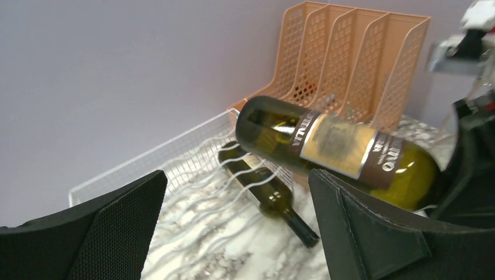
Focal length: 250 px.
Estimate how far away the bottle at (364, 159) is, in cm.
24.8
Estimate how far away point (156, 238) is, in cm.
54.0
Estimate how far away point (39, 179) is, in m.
0.540
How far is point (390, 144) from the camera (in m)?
0.233
